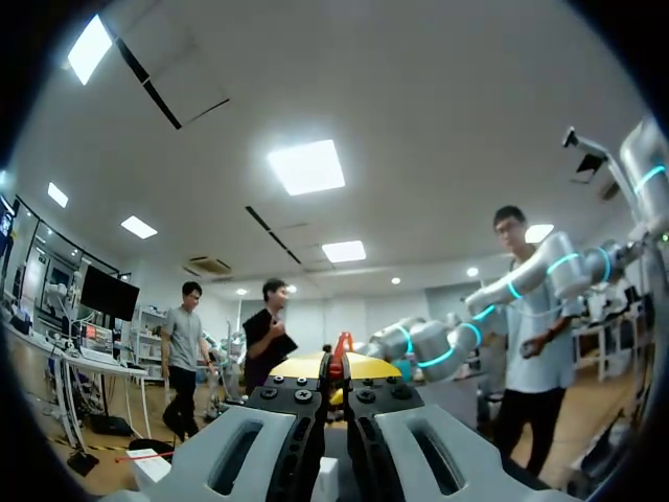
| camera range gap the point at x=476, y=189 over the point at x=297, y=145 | 0.5 m |
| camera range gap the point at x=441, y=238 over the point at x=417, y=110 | 1.9 m |
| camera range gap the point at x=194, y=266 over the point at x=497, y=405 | 2.4 m |
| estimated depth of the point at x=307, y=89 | 1.2 m |
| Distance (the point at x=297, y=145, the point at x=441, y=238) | 2.6 m |
